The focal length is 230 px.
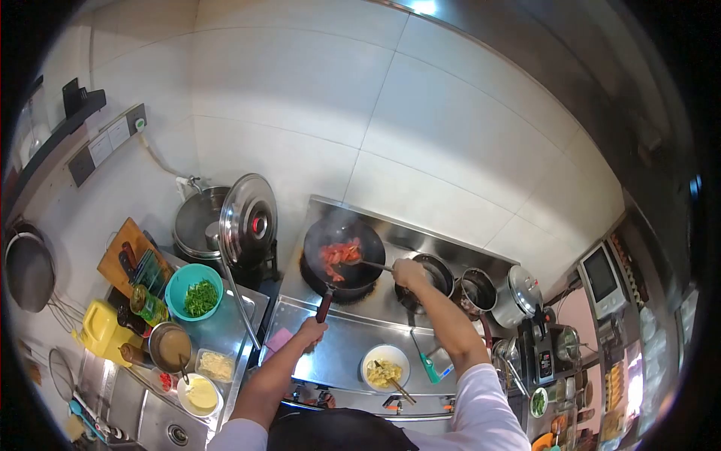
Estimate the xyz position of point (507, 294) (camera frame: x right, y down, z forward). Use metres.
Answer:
(0.821, 0.325, 1.006)

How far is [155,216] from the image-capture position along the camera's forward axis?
29.07 inches

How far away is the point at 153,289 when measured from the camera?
549mm

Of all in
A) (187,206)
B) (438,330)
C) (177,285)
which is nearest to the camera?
(438,330)

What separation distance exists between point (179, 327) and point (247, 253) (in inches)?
15.87

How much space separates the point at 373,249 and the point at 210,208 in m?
0.778

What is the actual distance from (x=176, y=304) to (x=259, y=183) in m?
0.582

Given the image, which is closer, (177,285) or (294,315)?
(177,285)

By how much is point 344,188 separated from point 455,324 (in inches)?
28.56

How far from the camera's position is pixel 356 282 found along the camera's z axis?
0.925m

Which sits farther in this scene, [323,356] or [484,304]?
[484,304]

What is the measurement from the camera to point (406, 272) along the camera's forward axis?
604 millimetres

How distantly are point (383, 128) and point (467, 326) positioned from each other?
0.671 meters

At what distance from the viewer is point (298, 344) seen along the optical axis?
51.8 centimetres

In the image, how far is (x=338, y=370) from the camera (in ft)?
2.462

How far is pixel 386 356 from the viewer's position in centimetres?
78.8

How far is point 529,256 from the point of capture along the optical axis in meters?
1.094

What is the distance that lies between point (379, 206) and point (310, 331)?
24.06 inches

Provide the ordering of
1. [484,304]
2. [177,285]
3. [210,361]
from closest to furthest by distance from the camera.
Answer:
[210,361] < [177,285] < [484,304]

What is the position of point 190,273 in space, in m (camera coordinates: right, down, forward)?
(-0.628, 0.154, 0.714)

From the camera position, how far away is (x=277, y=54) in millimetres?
590

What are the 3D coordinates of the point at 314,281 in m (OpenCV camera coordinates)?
(-0.152, 0.181, 0.858)

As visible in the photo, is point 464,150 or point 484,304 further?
point 484,304
